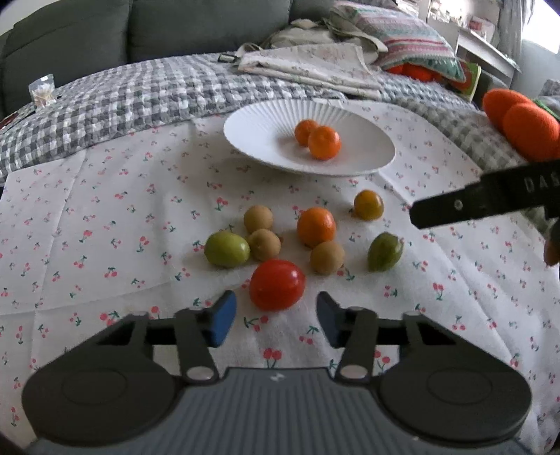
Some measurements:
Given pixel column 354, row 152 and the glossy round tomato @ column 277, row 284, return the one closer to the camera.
Should be the glossy round tomato @ column 277, row 284.
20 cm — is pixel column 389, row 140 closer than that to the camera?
No.
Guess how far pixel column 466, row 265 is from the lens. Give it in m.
Looks like 0.212 m.
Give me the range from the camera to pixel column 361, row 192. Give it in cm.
About 23.9 cm.
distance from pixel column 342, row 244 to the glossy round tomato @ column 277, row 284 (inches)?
~3.3 in
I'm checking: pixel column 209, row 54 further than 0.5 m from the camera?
Yes.
